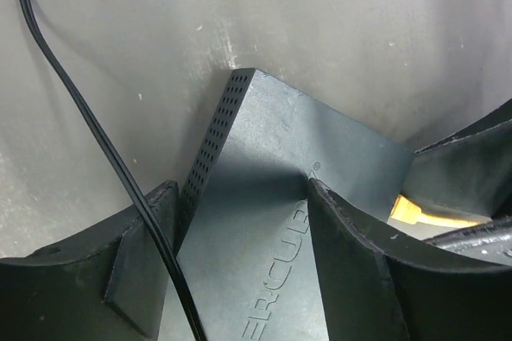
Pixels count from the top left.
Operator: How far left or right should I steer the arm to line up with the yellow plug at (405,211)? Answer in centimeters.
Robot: Right: 9.3 centimeters
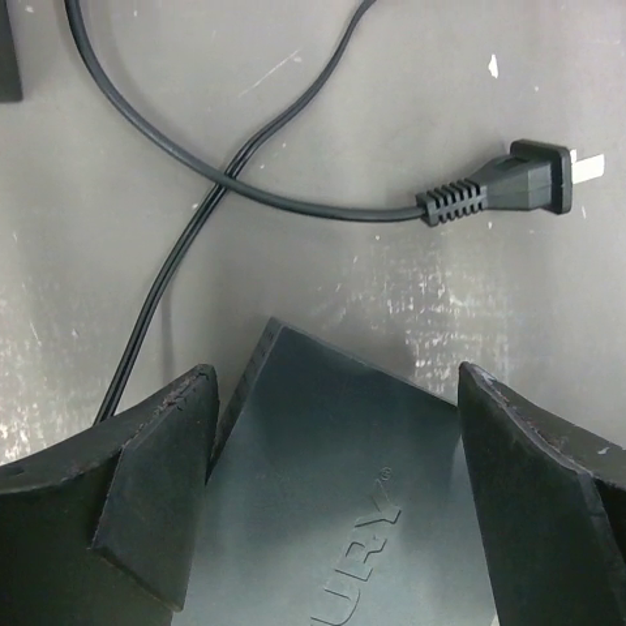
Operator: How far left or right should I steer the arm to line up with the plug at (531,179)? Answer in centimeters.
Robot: Right: 5.5 centimeters
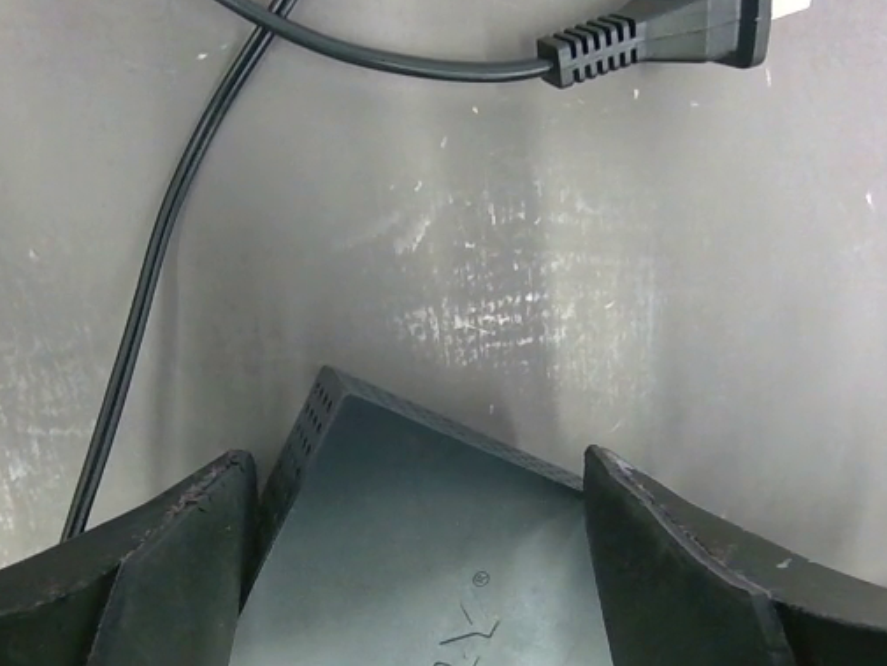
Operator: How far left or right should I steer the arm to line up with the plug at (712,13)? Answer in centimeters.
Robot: Right: 5.6 centimeters
